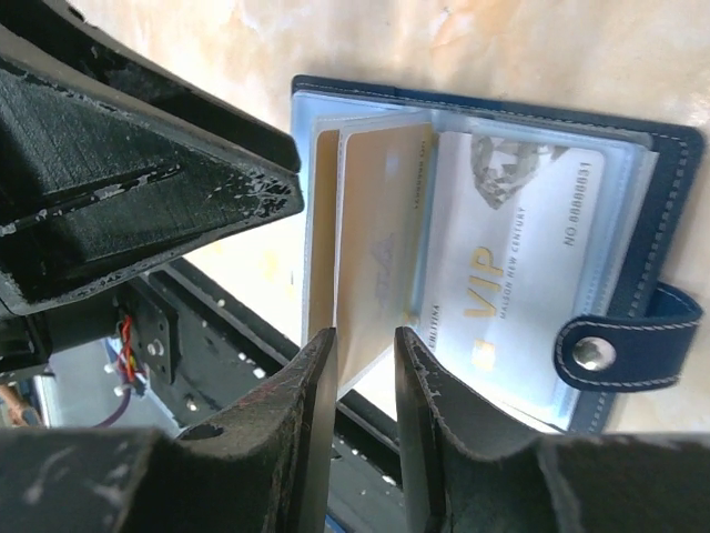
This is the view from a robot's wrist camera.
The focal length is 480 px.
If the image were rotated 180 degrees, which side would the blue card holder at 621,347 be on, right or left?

Left.

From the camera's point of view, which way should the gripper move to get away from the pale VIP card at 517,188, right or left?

Left.

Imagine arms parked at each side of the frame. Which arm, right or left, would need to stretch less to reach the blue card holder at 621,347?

Right.

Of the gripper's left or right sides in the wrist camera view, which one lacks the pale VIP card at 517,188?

Left.

